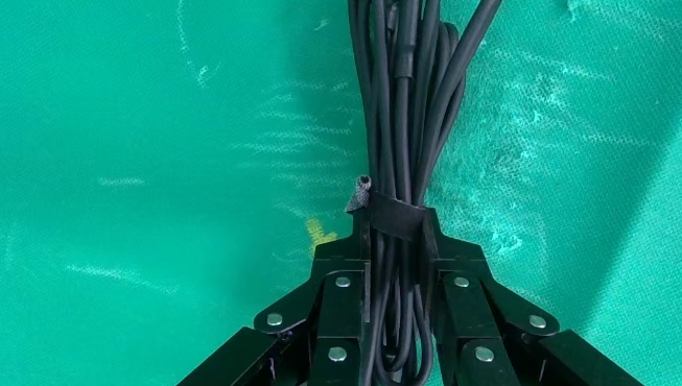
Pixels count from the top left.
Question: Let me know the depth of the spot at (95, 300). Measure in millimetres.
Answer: 224

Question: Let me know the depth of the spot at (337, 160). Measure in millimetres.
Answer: 196

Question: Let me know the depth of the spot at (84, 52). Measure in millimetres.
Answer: 204

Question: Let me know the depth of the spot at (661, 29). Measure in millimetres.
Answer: 174

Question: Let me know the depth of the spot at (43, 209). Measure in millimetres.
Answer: 217

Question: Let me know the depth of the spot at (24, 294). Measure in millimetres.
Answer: 228

